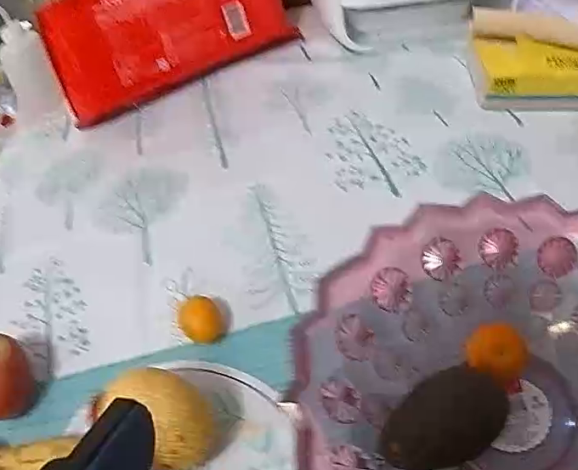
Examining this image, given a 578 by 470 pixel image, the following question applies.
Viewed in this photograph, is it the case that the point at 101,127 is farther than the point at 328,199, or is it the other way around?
the point at 101,127

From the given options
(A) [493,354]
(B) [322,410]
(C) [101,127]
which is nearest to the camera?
(B) [322,410]

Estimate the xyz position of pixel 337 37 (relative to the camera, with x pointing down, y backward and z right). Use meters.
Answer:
(-0.238, -0.598, 0.053)

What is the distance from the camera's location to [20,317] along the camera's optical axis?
42.4cm

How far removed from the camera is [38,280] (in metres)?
0.448

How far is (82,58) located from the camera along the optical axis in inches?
21.05

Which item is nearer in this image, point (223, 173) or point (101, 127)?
point (223, 173)

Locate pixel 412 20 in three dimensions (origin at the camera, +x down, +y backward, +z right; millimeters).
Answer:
(-260, -581, 142)

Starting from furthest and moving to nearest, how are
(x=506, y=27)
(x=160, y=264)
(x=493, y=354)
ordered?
(x=506, y=27) > (x=160, y=264) > (x=493, y=354)

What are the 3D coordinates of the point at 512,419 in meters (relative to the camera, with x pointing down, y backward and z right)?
(0.120, -0.300, 0.142)

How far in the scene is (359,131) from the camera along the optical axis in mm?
512

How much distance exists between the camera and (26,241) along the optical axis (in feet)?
1.587

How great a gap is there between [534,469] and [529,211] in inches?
6.92

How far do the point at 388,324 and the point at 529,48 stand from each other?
34.4 cm

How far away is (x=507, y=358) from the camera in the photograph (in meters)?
0.298

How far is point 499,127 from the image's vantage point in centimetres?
49.0

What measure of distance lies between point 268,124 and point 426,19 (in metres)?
0.240

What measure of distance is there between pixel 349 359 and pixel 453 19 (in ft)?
1.558

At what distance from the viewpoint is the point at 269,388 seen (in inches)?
13.78

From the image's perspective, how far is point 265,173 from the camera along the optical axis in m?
0.489

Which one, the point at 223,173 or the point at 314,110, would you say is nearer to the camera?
the point at 223,173

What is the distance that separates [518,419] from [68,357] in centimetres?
34.0

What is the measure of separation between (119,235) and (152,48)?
22.8cm
